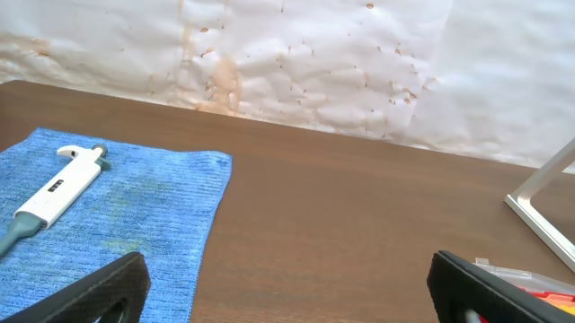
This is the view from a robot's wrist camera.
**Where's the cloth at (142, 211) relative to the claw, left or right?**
I'm going with left.

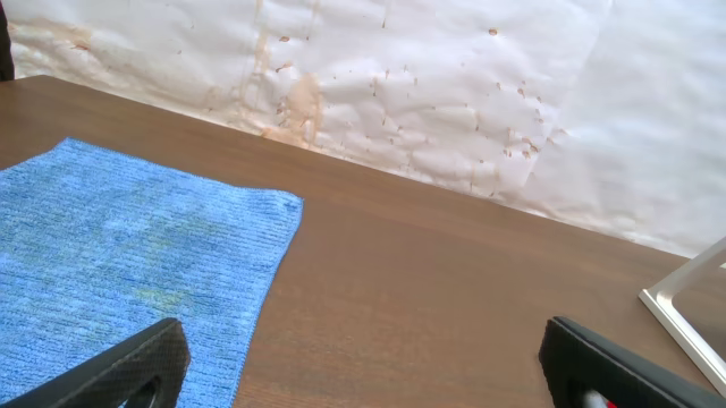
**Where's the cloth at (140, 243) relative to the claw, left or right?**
I'm going with left.

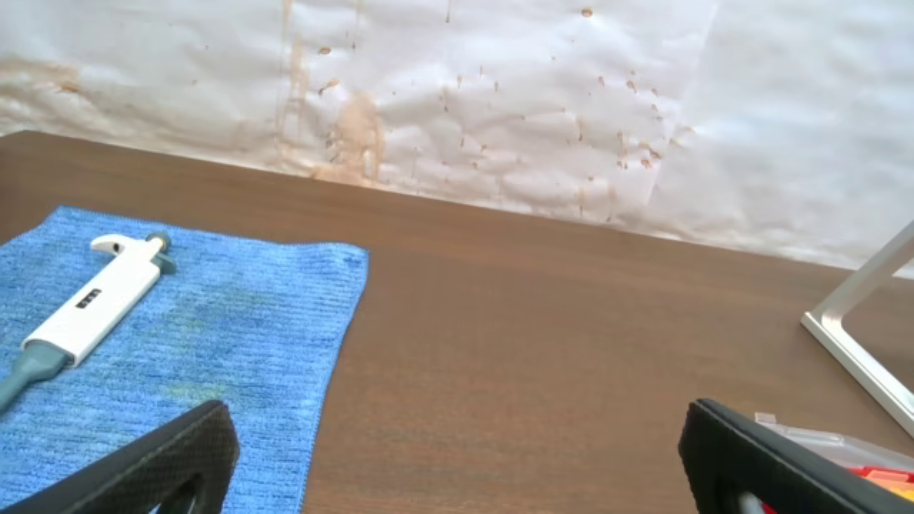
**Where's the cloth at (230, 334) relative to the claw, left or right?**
I'm going with left.

